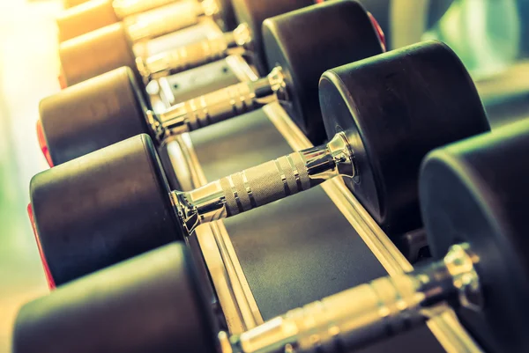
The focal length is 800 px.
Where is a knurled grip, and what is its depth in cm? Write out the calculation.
Pixel: (265, 183)
Endpoints: (226, 198), (306, 168)
Apparent size = √((306 - 226)² + (198 - 168)²) = 85 px
True size ≈ 6.7 cm
Distance = focal length × true size / apparent size = 800 × 6.7 / 85 = 63.1 cm
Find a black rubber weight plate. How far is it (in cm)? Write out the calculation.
Pixel: (399, 122)
Endpoints: (371, 214), (424, 43)
Apparent size = √((424 - 371)² + (214 - 43)²) = 179 px
True size ≈ 13.0 cm
Distance = focal length × true size / apparent size = 800 × 13.0 / 179 = 58.1 cm
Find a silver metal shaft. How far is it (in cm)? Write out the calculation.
Pixel: (264, 184)
Endpoints: (177, 212), (348, 152)
Apparent size = √((348 - 177)² + (212 - 152)²) = 181 px
True size ≈ 14.3 cm
Distance = focal length × true size / apparent size = 800 × 14.3 / 181 = 63.2 cm
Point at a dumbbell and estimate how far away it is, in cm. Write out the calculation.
Pixel: (354, 151)
Endpoints: (37, 236), (478, 99)
Apparent size = √((478 - 37)² + (236 - 99)²) = 462 px
True size ≈ 33.5 cm
Distance = focal length × true size / apparent size = 800 × 33.5 / 462 = 58.0 cm
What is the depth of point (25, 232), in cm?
85.2
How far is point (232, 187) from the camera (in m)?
0.624
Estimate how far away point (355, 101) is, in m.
0.582
